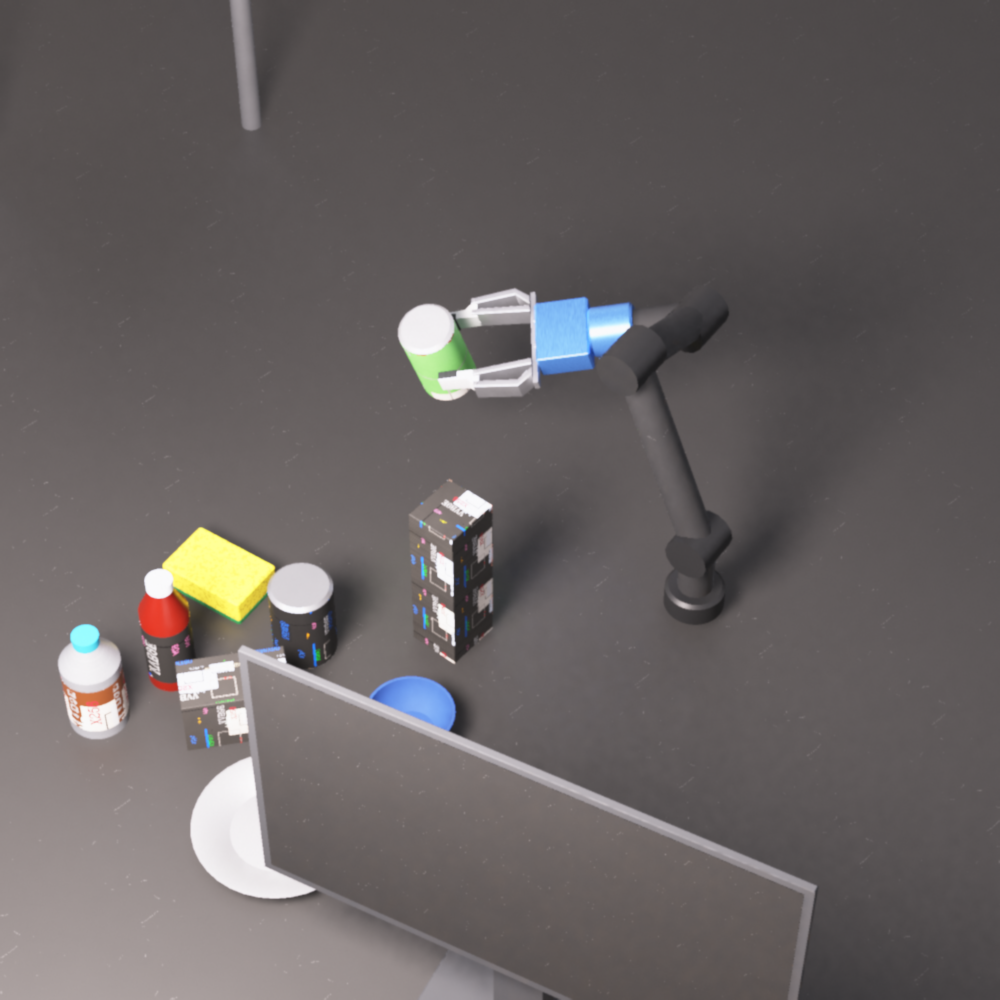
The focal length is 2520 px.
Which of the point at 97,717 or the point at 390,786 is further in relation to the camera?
the point at 97,717

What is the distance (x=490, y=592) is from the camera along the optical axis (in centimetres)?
288.7

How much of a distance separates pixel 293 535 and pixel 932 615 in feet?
2.51

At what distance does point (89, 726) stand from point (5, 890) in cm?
21.5

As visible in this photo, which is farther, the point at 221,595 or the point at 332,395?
the point at 332,395

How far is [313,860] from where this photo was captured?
2.50 meters

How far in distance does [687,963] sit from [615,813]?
0.20 m

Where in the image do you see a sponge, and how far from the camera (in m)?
(220, 575), 2.946 m

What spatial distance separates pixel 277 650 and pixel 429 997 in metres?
0.45

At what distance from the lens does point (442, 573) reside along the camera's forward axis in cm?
279.9

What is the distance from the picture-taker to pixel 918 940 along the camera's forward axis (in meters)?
2.66

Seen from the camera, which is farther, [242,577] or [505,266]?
[505,266]

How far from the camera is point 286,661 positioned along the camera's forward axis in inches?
113.86

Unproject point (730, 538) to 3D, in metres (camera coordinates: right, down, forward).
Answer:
(0.264, 0.044, 2.887)

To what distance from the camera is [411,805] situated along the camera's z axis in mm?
2343

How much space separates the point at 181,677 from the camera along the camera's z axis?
109.96 inches

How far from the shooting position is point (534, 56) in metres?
3.65

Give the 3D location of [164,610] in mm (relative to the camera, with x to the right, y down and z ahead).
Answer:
(-371, 122, 2785)
